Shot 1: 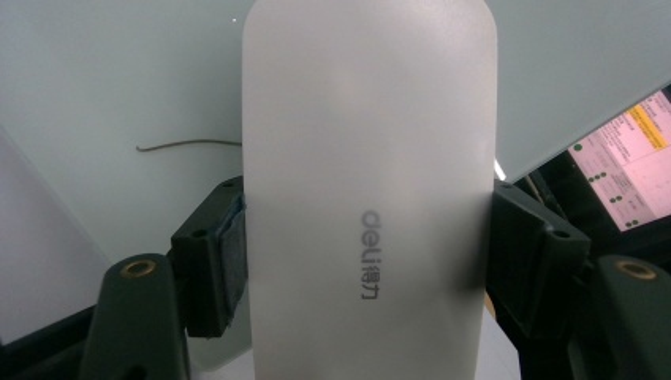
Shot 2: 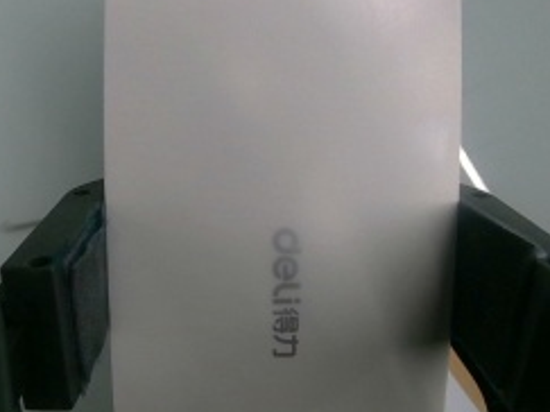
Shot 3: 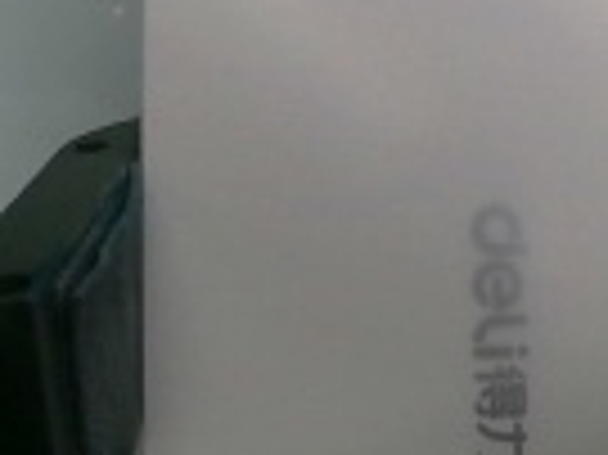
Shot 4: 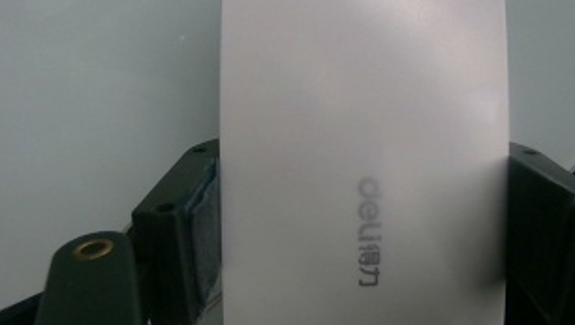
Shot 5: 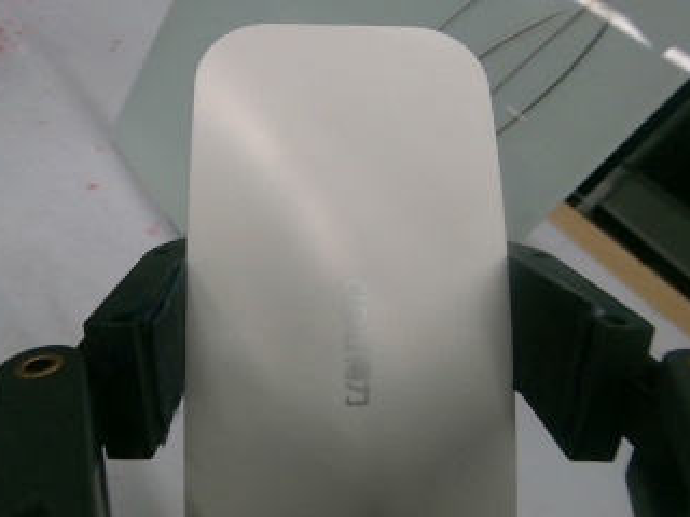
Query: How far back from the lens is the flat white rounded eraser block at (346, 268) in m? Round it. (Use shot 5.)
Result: From the lens, the flat white rounded eraser block at (346, 268) is about 0.09 meters away.
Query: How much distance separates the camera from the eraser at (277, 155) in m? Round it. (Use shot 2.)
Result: Relative to the camera, the eraser at (277, 155) sits at a depth of 0.09 meters.
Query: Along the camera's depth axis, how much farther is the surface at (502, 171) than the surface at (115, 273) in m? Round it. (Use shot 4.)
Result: The distance from the camera to the surface at (502, 171) exceeds that to the surface at (115, 273) by 0.02 meters.
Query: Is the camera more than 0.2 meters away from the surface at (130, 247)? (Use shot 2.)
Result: No
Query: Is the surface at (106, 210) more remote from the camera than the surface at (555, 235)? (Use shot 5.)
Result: No
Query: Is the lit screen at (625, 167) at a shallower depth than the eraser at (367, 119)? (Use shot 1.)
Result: No
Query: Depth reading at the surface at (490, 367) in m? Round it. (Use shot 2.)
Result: The surface at (490, 367) appears at a camera distance of 0.08 meters.
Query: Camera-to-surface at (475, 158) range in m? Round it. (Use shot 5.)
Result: The distance between the lens and the surface at (475, 158) is 0.09 meters.
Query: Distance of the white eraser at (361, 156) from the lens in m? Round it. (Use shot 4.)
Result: Looking through the camera, the white eraser at (361, 156) is about 0.09 meters away.
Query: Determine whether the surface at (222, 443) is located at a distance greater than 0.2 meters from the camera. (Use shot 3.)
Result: No
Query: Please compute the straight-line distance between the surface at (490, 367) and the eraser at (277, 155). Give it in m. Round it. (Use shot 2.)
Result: The straight-line distance between the surface at (490, 367) and the eraser at (277, 155) is 0.05 meters.
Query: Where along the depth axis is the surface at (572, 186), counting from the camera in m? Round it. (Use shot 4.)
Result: Relative to the camera, the surface at (572, 186) sits at a depth of 0.07 meters.
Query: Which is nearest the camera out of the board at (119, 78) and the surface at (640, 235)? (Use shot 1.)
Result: Comparing the board at (119, 78) and the surface at (640, 235), the smaller distance from the camera belongs to the board at (119, 78).
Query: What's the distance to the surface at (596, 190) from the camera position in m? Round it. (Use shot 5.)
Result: As far as I can tell, the surface at (596, 190) is 1.55 meters from the camera.
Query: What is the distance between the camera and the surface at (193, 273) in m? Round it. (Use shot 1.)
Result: The surface at (193, 273) lies at roughly 0.07 meters from the camera.
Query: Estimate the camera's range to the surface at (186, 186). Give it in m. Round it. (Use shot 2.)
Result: The surface at (186, 186) appears at a camera distance of 0.09 meters.
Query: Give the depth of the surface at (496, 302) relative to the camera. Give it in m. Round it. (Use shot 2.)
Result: Looking through the camera, the surface at (496, 302) is about 0.08 meters away.
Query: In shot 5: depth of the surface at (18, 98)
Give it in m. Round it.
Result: Measured from the camera, the surface at (18, 98) is 0.27 meters away.
